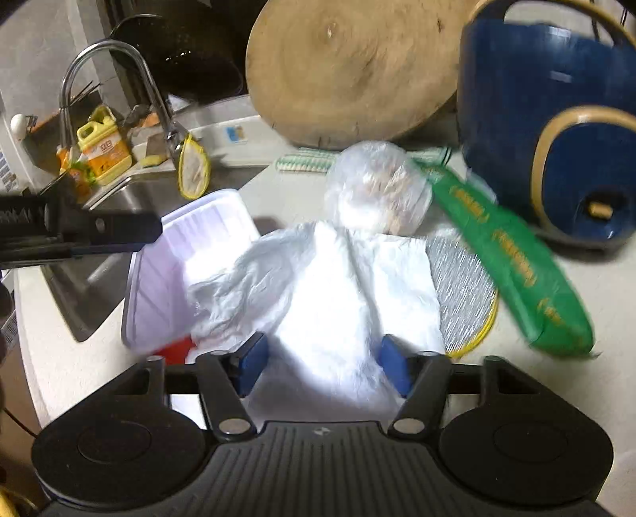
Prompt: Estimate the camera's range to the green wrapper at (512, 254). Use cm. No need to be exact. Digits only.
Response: 16

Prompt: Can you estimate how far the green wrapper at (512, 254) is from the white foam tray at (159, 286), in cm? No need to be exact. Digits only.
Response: 29

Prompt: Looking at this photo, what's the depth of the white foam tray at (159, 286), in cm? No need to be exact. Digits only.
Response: 25

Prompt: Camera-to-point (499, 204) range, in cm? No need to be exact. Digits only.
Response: 20

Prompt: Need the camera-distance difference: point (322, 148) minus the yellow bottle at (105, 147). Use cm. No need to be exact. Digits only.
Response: -28

